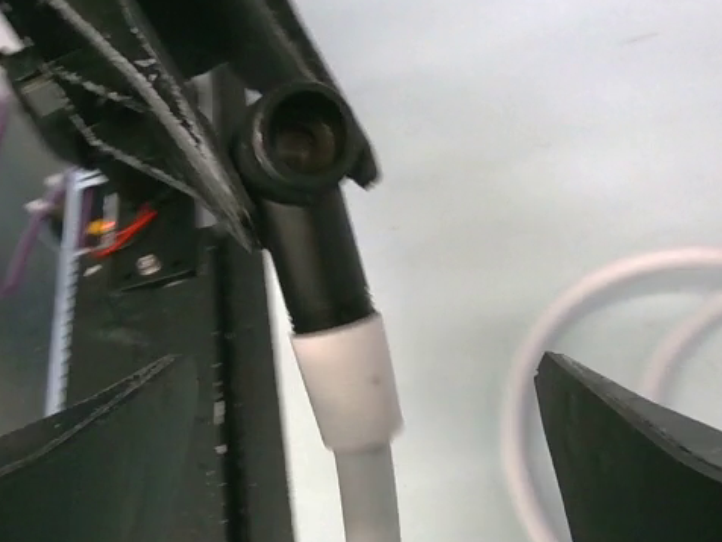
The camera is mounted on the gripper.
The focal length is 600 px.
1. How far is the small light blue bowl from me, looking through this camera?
Not in view
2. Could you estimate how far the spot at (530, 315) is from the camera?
14.5 in
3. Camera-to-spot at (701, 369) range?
12.9 in
